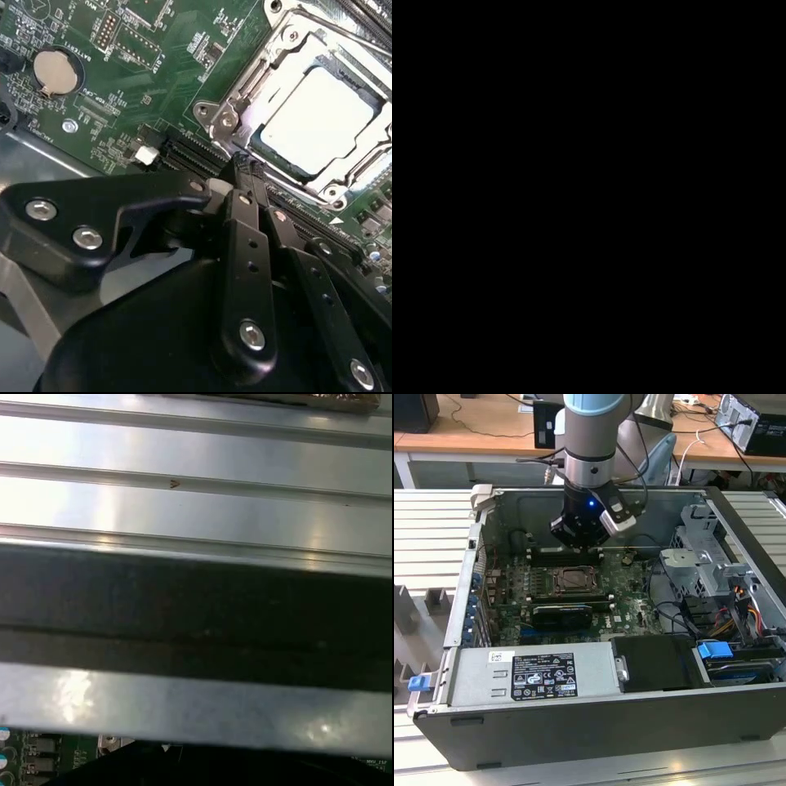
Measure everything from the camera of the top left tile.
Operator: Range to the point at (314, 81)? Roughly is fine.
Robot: 140 millimetres
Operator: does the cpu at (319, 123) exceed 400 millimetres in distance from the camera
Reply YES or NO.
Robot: NO
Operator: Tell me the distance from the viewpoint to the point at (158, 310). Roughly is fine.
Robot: 68 millimetres
